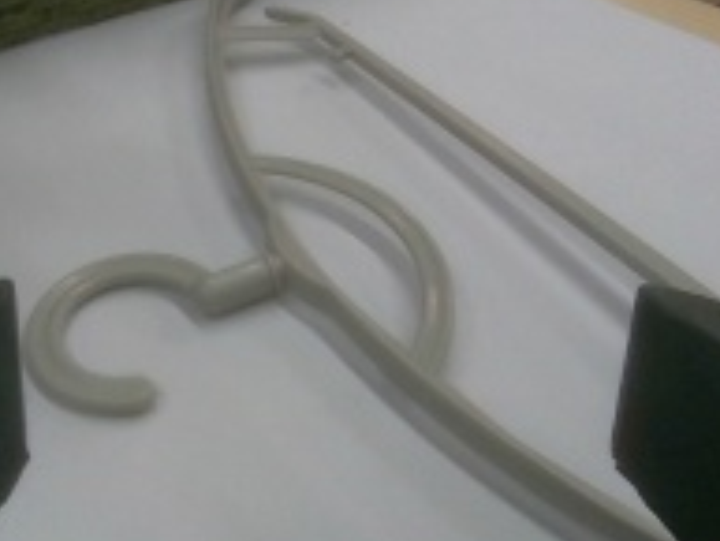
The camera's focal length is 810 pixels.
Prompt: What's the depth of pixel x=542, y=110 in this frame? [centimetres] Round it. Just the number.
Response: 37

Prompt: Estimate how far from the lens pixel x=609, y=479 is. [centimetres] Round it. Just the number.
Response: 23

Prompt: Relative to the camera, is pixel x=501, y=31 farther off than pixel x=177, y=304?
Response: yes

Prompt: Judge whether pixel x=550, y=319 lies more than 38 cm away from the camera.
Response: no

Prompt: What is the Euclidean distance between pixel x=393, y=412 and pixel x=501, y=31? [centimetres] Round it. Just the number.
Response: 26

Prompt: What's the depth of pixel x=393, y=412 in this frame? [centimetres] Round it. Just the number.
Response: 24

